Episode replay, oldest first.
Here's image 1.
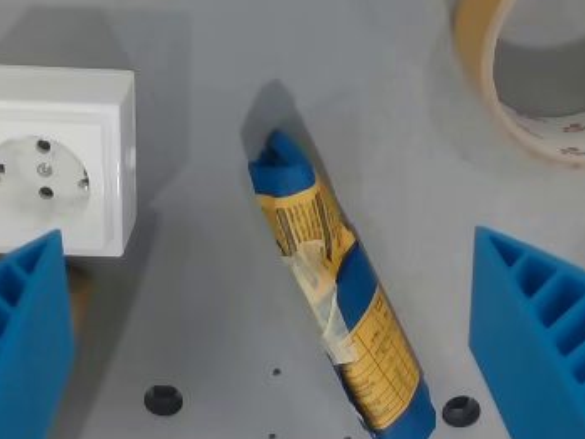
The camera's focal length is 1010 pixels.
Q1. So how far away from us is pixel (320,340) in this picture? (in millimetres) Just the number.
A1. 426

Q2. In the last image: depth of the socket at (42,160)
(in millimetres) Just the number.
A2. 386

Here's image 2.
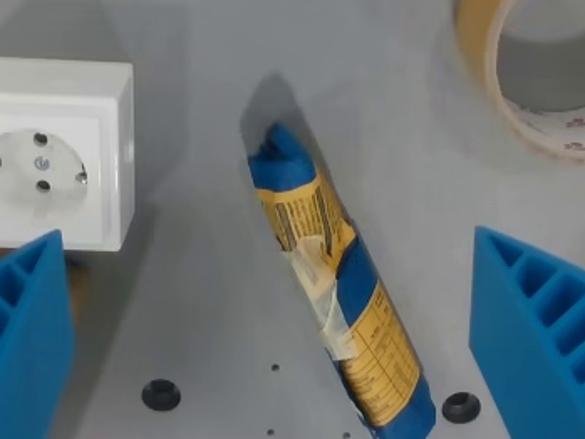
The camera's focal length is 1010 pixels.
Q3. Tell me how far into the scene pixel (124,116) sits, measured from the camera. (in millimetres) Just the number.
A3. 379

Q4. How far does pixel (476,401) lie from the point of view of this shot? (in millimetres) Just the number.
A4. 472

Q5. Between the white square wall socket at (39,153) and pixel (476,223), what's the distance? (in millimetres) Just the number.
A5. 184

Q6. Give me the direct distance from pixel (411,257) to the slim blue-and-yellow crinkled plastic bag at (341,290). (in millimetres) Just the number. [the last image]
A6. 45

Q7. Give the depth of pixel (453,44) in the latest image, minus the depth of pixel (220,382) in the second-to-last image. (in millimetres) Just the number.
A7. -64

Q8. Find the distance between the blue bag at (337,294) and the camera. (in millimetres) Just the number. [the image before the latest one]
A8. 415

